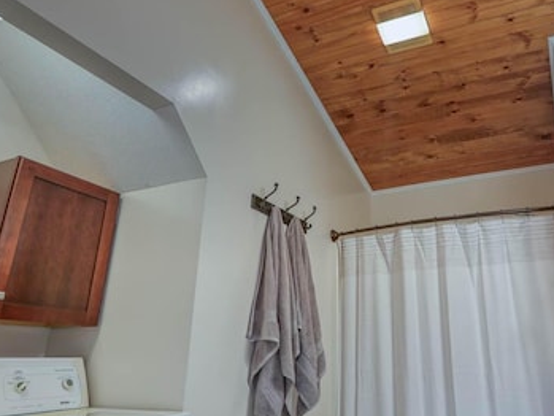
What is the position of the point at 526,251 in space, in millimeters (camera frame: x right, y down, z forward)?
(1305, 229, 2218)

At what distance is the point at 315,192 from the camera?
103 inches

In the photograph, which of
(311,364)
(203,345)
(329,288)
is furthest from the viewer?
(329,288)

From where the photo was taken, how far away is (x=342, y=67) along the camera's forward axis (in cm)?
246

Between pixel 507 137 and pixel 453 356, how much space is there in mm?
1294

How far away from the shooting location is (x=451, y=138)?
264 centimetres

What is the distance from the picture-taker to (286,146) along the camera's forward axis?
241 cm

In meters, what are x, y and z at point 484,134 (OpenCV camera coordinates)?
(1.25, -0.44, 2.54)

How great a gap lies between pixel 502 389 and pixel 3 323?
84.2 inches

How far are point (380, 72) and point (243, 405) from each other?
1.75 m

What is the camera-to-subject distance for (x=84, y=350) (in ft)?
6.39

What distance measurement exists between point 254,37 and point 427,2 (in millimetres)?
866

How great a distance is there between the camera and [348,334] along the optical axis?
8.51 feet

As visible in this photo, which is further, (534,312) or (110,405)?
(534,312)

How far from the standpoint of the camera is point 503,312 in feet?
7.22

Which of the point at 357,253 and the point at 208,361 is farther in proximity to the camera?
the point at 357,253

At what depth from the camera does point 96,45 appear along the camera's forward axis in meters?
1.50

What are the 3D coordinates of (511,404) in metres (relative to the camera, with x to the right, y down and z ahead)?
(1.13, 0.93, 2.08)

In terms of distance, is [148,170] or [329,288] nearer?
[148,170]

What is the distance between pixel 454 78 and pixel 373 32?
508 millimetres

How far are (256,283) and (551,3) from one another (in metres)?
1.86

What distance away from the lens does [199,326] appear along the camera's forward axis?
172cm

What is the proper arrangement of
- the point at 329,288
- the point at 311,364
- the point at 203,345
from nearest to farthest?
the point at 203,345 → the point at 311,364 → the point at 329,288
